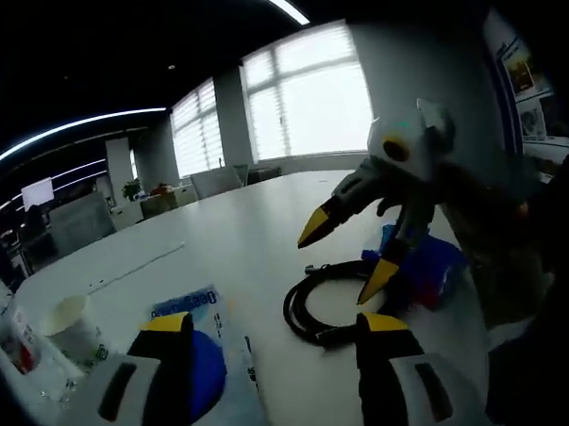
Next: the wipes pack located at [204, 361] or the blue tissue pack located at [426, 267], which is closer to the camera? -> the wipes pack
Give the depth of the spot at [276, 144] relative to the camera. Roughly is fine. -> 266 centimetres
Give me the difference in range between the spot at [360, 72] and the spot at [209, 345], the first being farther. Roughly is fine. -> 160 centimetres
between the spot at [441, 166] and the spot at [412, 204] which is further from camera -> the spot at [412, 204]
